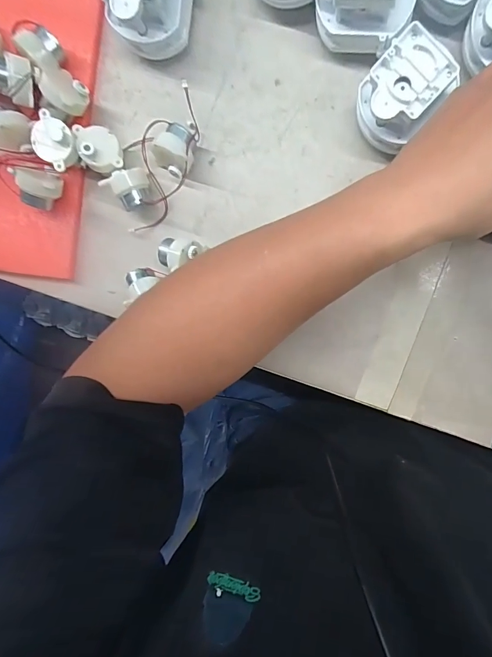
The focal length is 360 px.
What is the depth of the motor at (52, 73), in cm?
27.9
